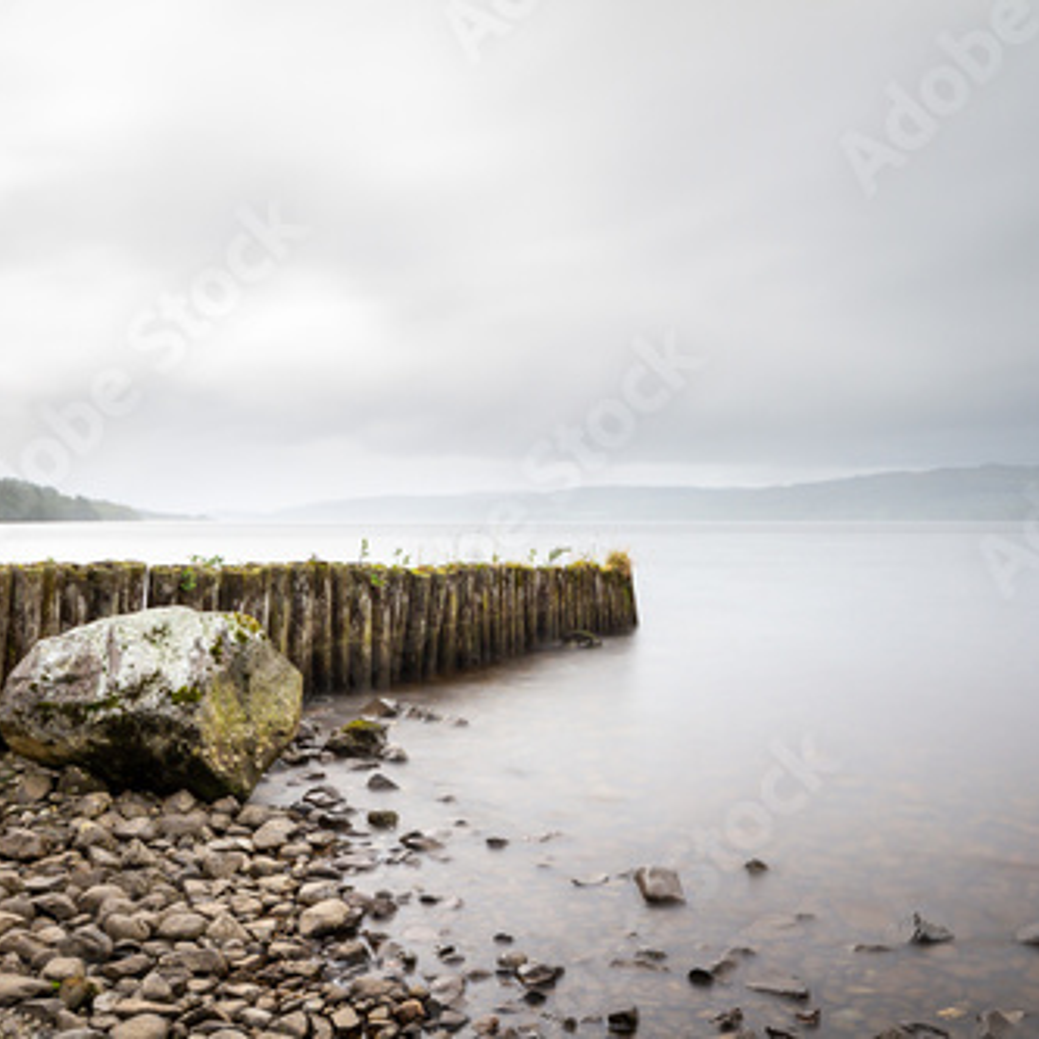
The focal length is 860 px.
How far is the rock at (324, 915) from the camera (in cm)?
524.8
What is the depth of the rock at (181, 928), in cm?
484.8
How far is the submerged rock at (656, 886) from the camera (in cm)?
628.5
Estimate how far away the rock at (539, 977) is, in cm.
498.0
